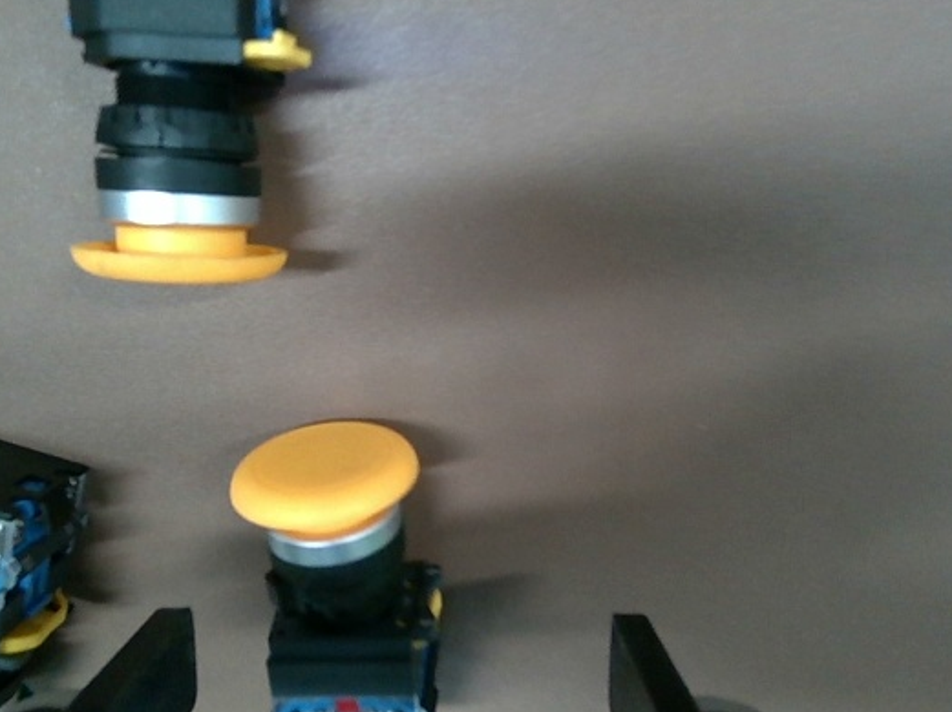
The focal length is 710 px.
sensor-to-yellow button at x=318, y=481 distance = 140mm
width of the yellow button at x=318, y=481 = 37mm
